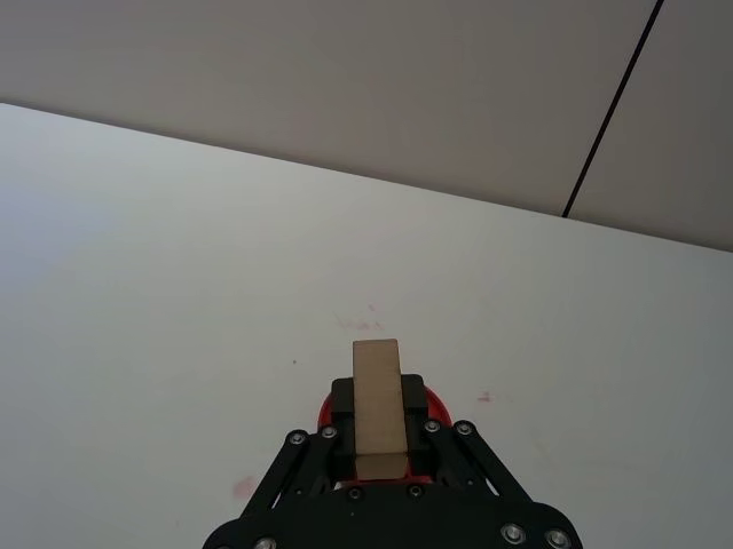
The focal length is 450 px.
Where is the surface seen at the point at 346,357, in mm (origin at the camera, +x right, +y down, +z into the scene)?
(-10, 48, 261)

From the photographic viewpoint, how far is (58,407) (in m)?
0.216

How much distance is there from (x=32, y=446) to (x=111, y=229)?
6.79 inches

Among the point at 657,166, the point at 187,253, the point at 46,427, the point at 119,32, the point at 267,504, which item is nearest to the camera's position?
the point at 267,504

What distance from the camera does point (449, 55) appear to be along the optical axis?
13.58 inches

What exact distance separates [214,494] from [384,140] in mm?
311

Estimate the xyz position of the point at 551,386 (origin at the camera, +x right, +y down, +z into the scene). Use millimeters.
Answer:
(108, 64, 259)

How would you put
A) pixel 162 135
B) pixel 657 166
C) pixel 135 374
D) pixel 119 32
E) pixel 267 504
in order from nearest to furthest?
1. pixel 267 504
2. pixel 135 374
3. pixel 657 166
4. pixel 119 32
5. pixel 162 135

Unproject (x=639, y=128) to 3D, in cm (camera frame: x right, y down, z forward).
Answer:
(21.4, -11.4, 34.8)

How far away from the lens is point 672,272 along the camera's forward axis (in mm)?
359

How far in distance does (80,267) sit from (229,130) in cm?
20.0

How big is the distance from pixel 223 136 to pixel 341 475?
37.6 centimetres

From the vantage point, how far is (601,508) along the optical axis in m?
0.206

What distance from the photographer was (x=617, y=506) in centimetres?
20.7

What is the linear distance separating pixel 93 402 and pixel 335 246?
0.184m

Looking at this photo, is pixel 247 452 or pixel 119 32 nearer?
pixel 247 452

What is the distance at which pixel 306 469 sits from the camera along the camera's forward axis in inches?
5.09

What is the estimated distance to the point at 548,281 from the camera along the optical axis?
0.334 meters

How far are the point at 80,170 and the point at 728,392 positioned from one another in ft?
1.644

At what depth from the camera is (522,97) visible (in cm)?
35.2

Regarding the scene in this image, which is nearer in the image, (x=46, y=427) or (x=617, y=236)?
(x=46, y=427)

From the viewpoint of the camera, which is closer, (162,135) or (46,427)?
(46,427)

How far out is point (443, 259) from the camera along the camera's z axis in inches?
13.48
